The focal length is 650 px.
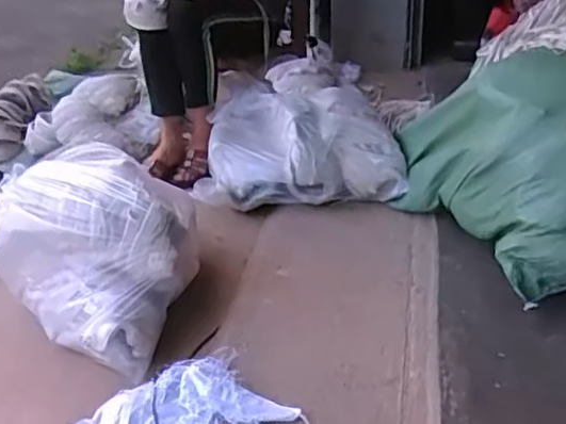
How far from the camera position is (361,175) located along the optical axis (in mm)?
1606

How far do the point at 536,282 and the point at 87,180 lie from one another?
2.958 ft

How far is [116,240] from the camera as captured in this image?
4.014 ft

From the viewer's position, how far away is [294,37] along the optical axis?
7.152ft

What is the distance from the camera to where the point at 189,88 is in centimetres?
183.4

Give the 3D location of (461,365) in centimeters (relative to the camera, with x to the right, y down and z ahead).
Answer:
(30.9, 26.8, 112.4)

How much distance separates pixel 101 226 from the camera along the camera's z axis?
4.037 feet

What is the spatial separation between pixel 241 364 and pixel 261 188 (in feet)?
1.973

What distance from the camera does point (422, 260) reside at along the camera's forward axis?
56.17 inches

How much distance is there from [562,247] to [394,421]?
1.455 feet

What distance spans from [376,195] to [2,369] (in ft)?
3.003

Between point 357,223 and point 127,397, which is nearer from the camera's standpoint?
point 127,397

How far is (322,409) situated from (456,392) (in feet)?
0.739

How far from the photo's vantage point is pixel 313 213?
1.624 meters

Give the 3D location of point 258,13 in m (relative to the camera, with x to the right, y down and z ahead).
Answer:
(-0.075, -0.611, 2.001)

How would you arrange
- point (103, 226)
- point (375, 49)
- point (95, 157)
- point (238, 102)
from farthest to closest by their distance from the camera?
point (375, 49), point (238, 102), point (95, 157), point (103, 226)

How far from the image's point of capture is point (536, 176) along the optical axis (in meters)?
1.181

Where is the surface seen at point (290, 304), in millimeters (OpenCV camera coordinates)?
(16, 190, 1343)

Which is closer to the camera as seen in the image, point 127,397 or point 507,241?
point 127,397

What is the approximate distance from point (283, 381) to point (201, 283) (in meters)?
0.517

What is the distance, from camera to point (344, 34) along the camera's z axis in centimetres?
250.4

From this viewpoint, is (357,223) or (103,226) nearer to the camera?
(103,226)

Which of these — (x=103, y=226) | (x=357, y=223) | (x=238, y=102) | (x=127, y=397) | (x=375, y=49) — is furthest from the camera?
(x=375, y=49)
